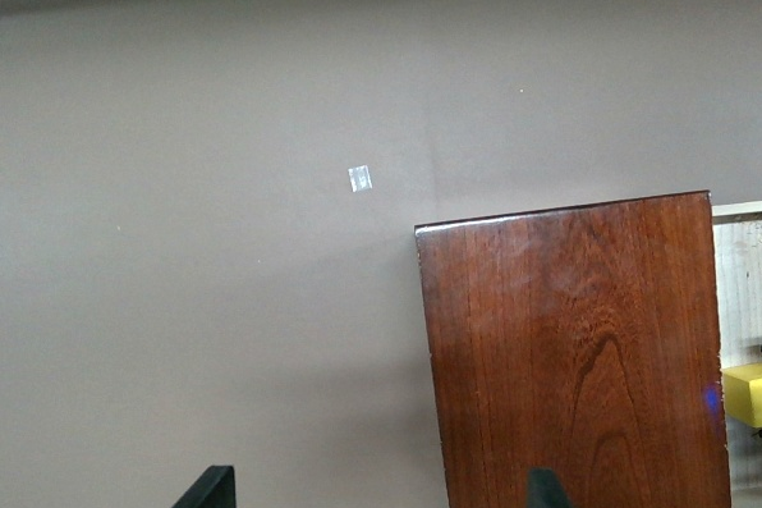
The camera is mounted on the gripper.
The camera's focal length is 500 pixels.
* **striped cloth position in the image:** No striped cloth in view.
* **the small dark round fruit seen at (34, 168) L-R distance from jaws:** No small dark round fruit visible.
* **gripper advance needed to reach the box seen at (575, 378):** 269 millimetres.
